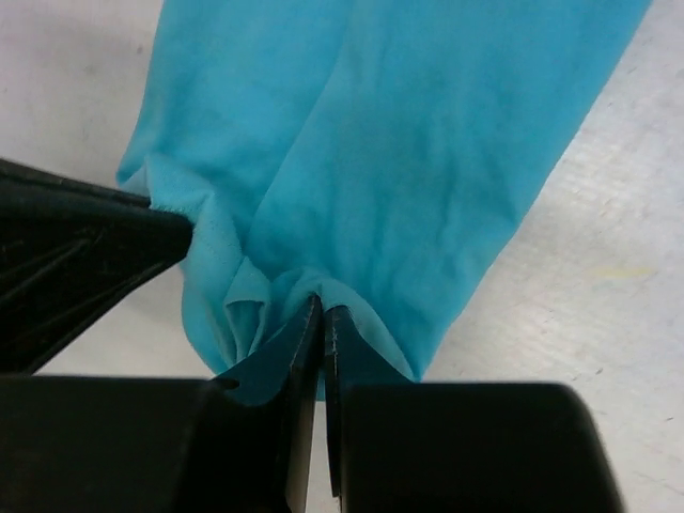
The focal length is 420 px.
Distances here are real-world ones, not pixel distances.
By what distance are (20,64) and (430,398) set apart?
27.7cm

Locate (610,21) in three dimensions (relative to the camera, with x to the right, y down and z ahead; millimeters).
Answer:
(92, -83, 142)

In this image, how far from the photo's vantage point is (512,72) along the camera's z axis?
0.153 metres

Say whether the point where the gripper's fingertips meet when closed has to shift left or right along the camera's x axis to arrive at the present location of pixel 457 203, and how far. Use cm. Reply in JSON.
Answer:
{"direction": "right", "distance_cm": 5.3}

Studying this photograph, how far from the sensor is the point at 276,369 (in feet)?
0.280

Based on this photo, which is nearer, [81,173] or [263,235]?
[263,235]

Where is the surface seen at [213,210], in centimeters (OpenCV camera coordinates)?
(-4.6, -1.9, 15.0)

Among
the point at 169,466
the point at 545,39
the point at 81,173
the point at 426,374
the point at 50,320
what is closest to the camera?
the point at 169,466

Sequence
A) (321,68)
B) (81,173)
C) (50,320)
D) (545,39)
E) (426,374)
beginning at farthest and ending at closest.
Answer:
(81,173)
(426,374)
(321,68)
(545,39)
(50,320)

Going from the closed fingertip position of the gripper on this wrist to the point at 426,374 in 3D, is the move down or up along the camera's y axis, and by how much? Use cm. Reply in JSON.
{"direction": "down", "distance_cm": 3.7}

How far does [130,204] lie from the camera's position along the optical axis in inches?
5.26

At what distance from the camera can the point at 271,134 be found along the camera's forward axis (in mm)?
184

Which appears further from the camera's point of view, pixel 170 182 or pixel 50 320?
pixel 170 182

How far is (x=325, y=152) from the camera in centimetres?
17.7

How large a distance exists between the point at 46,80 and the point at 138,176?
11.0 cm

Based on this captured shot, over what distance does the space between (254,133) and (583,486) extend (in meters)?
0.181

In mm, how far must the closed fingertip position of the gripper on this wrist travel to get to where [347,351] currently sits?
53

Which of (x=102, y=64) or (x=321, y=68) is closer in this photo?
(x=321, y=68)

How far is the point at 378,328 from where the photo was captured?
0.520 feet

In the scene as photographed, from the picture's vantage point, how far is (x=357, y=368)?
87 mm

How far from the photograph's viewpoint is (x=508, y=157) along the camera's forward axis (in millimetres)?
160

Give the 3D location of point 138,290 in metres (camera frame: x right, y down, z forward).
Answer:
(-0.113, 0.015, 0.230)

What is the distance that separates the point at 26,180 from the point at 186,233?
47 mm

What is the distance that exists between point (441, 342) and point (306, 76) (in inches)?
5.20

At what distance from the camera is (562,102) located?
152 mm

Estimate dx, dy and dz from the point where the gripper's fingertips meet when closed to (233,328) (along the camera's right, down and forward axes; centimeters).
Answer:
(-3.4, 0.8, 0.6)

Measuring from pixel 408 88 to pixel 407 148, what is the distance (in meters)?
0.023
